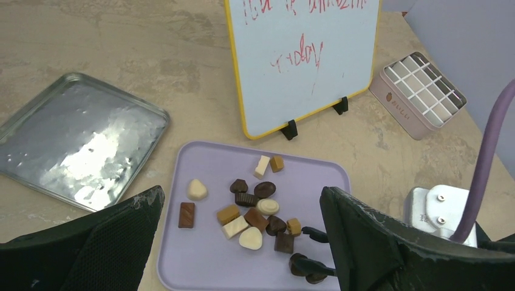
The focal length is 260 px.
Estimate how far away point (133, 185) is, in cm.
38.0
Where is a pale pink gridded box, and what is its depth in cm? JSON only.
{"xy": [419, 96], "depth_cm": 59.4}
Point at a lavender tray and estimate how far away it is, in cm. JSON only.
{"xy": [204, 263], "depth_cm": 35.8}
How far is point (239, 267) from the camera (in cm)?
36.8
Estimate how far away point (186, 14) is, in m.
0.569
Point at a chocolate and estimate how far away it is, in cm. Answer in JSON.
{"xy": [265, 188], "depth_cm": 41.2}
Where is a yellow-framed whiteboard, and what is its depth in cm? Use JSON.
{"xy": [303, 40], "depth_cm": 42.8}
